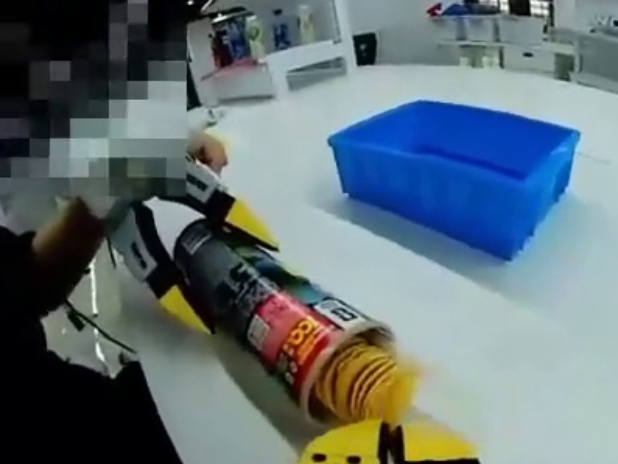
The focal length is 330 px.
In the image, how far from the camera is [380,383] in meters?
0.137

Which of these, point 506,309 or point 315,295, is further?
point 506,309

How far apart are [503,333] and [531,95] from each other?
0.705 meters

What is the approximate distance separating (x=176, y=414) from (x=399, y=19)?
3019 millimetres

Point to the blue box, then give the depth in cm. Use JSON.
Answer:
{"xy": [453, 170], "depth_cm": 23.0}

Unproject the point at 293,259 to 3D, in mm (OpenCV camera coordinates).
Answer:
(-15, 26, 322)

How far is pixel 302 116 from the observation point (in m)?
0.802

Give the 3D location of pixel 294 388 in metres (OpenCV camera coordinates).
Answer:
(-0.010, 0.075, 0.148)

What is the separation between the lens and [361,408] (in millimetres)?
137

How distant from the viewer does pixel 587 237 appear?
0.737 ft

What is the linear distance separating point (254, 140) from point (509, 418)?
2.296 feet

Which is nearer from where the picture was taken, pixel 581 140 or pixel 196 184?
pixel 196 184

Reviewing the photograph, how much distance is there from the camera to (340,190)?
1.341ft

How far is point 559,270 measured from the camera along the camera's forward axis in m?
0.209

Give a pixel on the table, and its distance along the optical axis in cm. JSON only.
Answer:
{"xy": [576, 310], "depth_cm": 17.5}

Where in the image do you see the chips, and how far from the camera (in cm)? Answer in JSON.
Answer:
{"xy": [361, 385], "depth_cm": 14.0}

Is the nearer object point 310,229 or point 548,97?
point 310,229

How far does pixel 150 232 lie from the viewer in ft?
0.846

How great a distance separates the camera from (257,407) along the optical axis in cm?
20.1

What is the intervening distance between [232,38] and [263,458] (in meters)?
1.479
